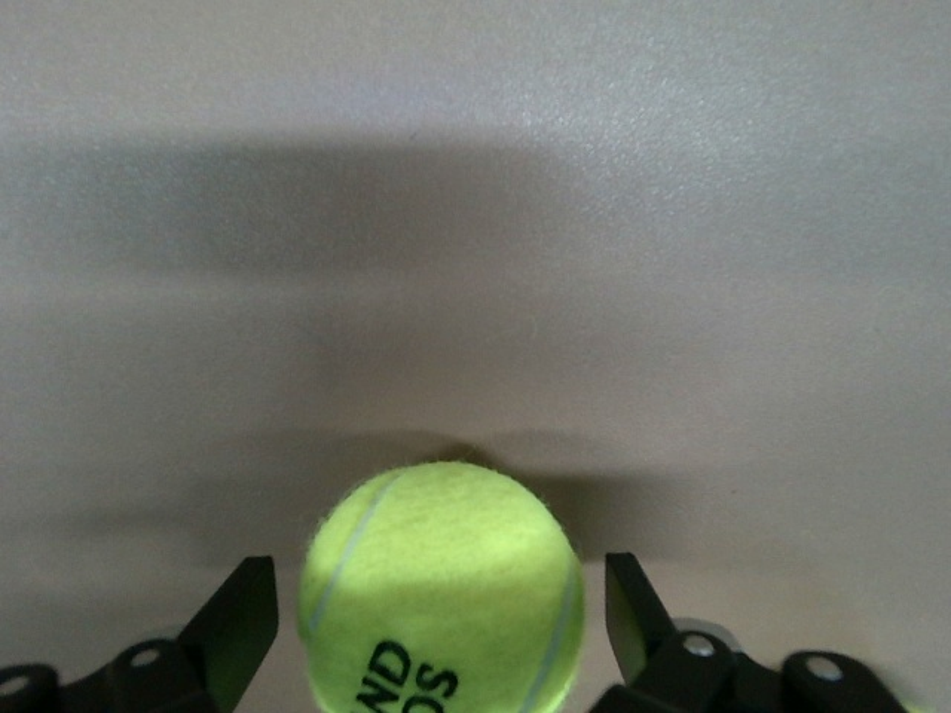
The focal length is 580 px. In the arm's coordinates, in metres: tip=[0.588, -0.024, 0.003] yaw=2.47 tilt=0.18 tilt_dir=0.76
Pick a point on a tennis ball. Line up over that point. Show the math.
Tennis ball: pixel (442, 587)
Going straight down, the gripper lands at: (442, 556)
Offset right in the picture: about 0.004 m
Offset up in the picture: about 0.027 m (as if seen from straight overhead; perspective puts the point's pixel below the landing spot)
Picture right, in the arm's axes = (cos(yaw), sin(yaw)) = (cos(2.47), sin(2.47)) = (-0.783, 0.622)
Picture up, in the arm's axes = (-sin(yaw), cos(yaw)) = (-0.622, -0.783)
Move = offset right * picture right + offset up * picture up = 0.004 * (-0.783, 0.622) + 0.027 * (-0.622, -0.783) = (-0.020, -0.019) m
Goal = tip + move = (0.588, -0.024) + (-0.020, -0.019) = (0.568, -0.043) m
Length of the move = sqrt((-0.020)^2 + (-0.019)^2) = 0.028 m
Already lined up (within 0.02 m)? 0.028 >= 0.02, so no
